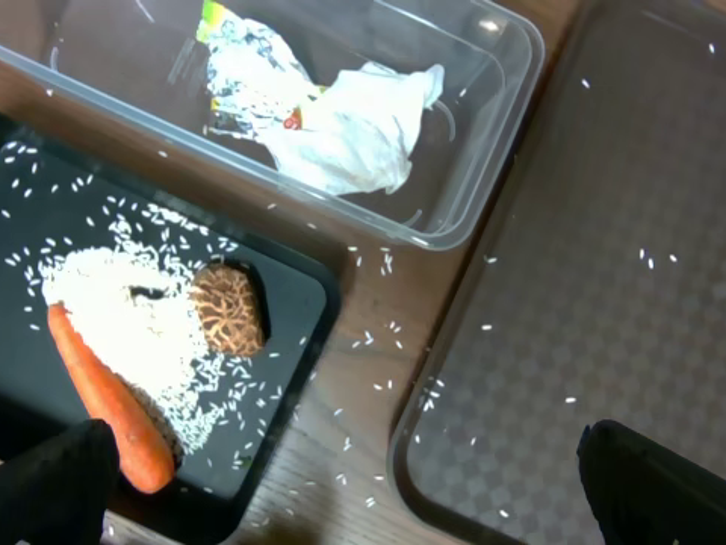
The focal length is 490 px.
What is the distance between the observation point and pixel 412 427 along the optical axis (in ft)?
1.105

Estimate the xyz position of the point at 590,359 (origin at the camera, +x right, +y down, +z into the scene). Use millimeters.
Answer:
(159, 61, 344)

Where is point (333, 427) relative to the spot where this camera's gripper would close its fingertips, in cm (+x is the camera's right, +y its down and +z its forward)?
(-1.8, 7.3, 24.1)

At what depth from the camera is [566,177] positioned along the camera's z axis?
1.149ft

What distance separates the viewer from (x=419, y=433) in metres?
0.337

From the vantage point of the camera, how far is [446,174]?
1.104 ft

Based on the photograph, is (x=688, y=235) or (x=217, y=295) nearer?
(x=217, y=295)

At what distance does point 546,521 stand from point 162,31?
434mm

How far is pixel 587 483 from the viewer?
0.316 ft

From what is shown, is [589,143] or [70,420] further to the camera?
[589,143]

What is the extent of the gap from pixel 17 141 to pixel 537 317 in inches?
15.00

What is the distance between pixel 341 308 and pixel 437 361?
7.6cm

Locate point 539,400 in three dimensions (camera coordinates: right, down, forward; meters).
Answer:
(0.122, 0.089, 0.342)

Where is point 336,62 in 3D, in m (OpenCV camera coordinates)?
(-0.019, -0.148, 0.345)

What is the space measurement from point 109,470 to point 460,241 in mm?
195

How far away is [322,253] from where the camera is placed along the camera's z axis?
0.342 meters

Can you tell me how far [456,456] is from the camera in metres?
0.337

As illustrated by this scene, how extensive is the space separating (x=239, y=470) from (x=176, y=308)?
0.387ft

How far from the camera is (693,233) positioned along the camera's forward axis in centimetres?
35.2

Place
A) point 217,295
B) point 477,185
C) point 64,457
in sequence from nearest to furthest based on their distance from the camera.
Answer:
point 64,457 < point 477,185 < point 217,295

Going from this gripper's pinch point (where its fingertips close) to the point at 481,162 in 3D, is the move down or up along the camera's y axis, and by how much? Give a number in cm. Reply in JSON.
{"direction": "up", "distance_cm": 9.4}

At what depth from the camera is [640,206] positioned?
35.2 cm

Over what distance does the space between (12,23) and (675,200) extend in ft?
1.592

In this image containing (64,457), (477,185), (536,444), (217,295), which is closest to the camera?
(64,457)

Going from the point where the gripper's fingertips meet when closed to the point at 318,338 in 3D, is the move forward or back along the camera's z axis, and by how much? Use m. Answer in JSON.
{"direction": "forward", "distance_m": 0.242}

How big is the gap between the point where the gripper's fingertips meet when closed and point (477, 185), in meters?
0.193

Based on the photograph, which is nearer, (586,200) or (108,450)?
(108,450)
